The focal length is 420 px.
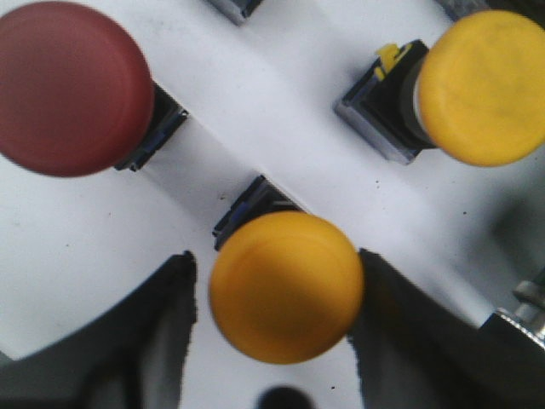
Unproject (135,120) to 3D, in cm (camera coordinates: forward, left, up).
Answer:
(9.5, 3.1, 1.5)

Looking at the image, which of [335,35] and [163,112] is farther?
[335,35]

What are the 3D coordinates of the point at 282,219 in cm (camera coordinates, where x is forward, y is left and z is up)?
(10.4, -0.2, -0.8)

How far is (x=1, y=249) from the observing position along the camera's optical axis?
0.166 metres

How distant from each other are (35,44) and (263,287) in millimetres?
73

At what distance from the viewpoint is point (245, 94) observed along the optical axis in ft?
0.564

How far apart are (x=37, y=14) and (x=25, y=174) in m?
0.093

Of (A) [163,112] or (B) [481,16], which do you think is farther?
(A) [163,112]

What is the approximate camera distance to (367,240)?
0.612 ft

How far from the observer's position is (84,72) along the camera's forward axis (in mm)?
91

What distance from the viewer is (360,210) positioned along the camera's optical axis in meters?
0.185

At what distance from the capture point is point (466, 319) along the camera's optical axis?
19.7cm

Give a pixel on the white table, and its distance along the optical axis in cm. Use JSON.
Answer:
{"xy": [281, 112], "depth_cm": 17.5}

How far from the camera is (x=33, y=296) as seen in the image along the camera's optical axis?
0.170 meters

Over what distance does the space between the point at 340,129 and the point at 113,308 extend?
123mm

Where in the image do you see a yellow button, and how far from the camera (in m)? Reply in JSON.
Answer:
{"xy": [287, 285], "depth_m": 0.101}

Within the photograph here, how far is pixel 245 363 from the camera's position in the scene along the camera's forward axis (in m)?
0.185

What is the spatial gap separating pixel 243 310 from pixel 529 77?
9.1cm

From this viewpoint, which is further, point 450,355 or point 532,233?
point 532,233
